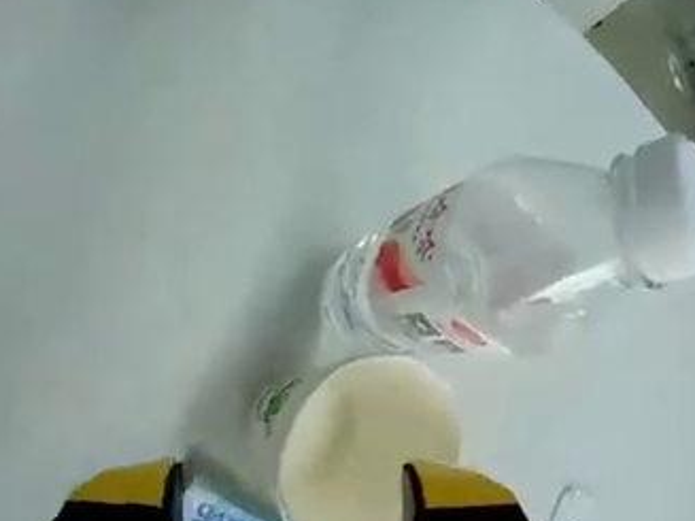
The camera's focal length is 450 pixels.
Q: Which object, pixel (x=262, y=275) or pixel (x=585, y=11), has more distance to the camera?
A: Pixel (x=585, y=11)
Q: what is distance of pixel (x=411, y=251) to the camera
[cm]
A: Roughly 14.3 centimeters
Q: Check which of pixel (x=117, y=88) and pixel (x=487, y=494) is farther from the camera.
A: Pixel (x=117, y=88)
